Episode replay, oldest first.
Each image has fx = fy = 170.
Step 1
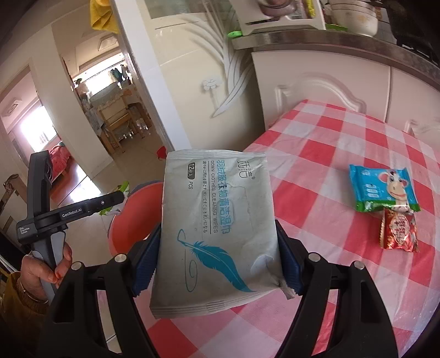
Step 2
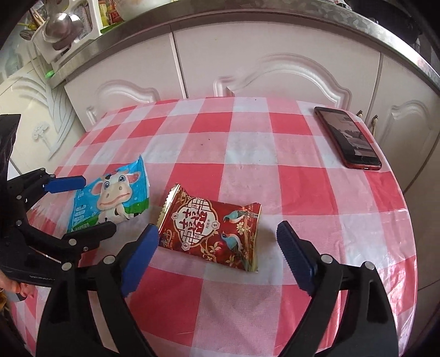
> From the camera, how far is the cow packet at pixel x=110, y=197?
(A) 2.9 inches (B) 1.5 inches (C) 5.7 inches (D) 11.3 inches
(C)
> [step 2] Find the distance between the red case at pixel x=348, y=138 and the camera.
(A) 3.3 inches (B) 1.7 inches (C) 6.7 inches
(C)
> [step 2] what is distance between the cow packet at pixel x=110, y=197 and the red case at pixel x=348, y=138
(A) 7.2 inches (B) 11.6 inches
(B)
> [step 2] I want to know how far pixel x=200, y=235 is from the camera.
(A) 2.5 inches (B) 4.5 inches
(B)
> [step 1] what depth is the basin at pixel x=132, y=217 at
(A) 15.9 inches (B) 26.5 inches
(A)
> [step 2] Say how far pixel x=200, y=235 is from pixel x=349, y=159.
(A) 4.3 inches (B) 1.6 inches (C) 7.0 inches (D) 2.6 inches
(C)
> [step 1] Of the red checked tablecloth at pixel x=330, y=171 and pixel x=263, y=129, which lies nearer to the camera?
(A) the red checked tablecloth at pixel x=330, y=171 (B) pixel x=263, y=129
(A)
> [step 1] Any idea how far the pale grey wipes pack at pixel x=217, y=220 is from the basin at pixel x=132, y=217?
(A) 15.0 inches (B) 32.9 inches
(A)
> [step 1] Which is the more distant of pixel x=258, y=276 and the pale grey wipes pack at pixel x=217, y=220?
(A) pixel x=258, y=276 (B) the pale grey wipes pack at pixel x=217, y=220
(B)
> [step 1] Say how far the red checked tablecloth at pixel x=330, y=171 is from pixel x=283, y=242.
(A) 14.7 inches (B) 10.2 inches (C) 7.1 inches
(C)
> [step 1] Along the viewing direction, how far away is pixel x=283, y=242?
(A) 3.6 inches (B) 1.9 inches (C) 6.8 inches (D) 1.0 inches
(A)
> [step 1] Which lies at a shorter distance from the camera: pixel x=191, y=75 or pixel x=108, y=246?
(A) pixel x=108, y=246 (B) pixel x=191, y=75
(B)
